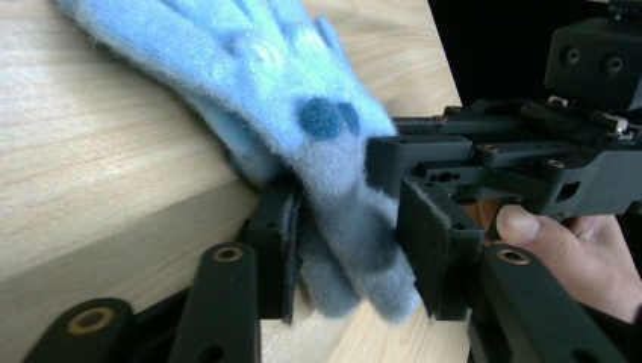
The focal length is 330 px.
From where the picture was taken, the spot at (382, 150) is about 106 millimeters away.
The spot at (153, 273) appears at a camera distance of 74 millimeters.
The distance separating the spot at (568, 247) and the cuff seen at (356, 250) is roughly 111 millimeters.
